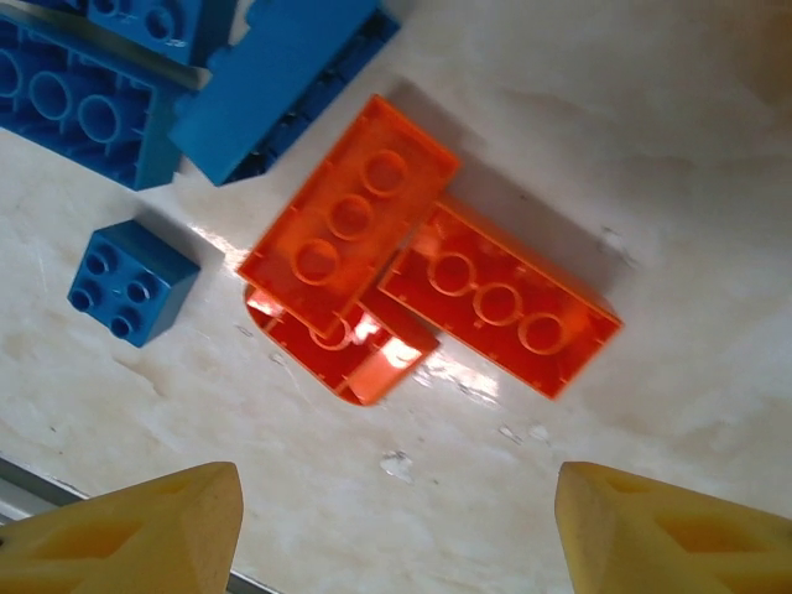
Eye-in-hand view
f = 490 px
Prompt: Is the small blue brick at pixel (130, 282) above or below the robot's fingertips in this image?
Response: above

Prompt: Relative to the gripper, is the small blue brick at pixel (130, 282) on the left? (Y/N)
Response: Y

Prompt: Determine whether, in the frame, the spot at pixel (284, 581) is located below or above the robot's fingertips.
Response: below

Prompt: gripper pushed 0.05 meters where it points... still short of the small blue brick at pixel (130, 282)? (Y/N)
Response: Y

